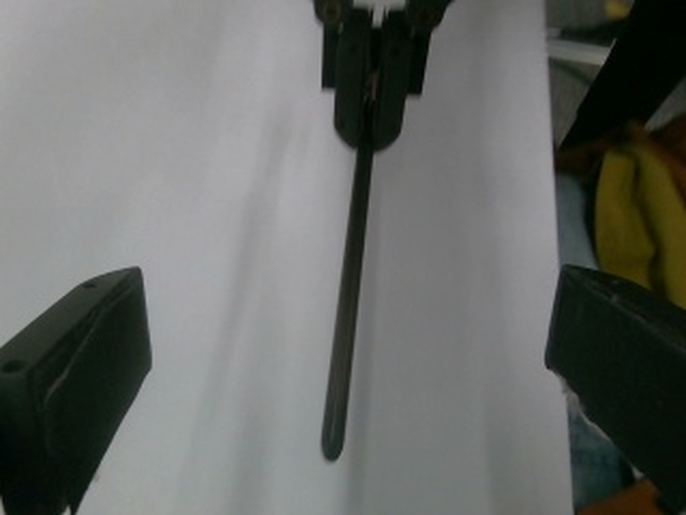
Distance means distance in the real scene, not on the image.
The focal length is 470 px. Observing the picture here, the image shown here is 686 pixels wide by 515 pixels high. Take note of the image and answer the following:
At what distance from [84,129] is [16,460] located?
0.630ft

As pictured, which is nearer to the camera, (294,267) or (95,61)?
(294,267)

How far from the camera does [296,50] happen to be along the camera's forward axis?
0.25m

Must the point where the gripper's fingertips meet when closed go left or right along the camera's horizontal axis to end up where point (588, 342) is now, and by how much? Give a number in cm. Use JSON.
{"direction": "right", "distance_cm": 4.5}

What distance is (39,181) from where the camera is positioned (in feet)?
0.64

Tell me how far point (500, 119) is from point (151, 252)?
18.7 cm

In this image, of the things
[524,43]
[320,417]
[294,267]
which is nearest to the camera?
[320,417]

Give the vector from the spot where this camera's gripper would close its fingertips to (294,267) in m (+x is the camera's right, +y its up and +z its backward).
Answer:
(-0.020, 0.003, -0.088)

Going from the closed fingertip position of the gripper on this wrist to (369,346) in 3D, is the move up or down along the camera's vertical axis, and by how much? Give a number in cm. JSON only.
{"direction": "down", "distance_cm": 2.9}

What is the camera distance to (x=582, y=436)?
0.28 meters

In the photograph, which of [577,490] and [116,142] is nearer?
[116,142]

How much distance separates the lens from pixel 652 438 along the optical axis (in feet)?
0.24

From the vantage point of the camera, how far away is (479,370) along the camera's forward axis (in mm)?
197

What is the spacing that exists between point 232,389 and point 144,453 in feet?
0.13

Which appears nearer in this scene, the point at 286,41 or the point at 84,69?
the point at 84,69

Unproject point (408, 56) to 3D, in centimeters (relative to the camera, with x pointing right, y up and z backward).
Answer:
(1.9, 5.8, -13.6)

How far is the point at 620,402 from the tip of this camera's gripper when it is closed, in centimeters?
5.9

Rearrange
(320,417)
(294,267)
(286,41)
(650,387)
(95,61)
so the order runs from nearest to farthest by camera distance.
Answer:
(650,387) → (320,417) → (294,267) → (95,61) → (286,41)

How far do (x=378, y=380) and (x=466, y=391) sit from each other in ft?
0.12

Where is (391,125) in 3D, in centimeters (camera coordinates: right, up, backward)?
(1.5, 4.3, -15.2)

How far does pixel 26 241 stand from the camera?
0.18 metres

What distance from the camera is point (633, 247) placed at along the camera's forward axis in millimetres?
275

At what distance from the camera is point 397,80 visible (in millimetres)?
141

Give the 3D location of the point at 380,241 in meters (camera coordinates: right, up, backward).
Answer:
(0.016, 0.007, -0.213)

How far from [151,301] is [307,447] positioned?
0.09m

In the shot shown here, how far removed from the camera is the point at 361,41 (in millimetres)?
132

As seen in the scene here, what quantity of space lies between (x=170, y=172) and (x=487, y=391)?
0.549ft
